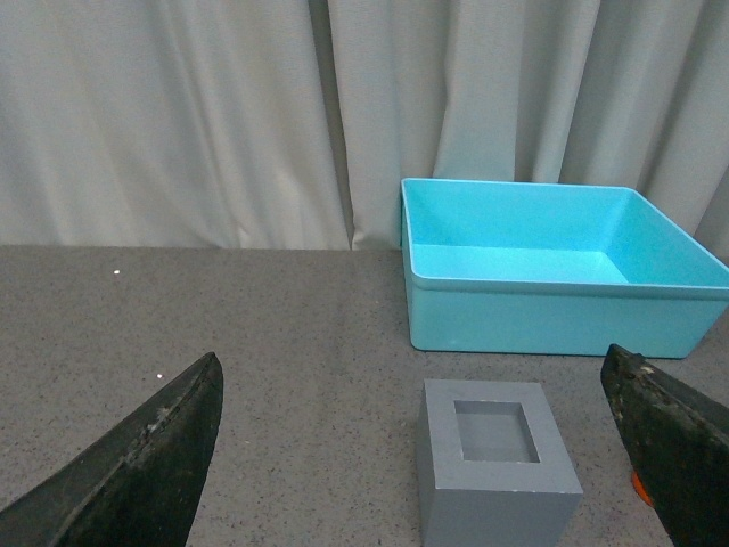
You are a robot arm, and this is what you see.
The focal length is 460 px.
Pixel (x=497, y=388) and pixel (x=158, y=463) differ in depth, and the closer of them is pixel (x=158, y=463).
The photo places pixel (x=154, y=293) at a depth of 22.1 inches.
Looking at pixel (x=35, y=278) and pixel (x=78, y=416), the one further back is pixel (x=35, y=278).
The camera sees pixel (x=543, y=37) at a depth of 20.7 inches.
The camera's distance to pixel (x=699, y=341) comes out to 18.2 inches.
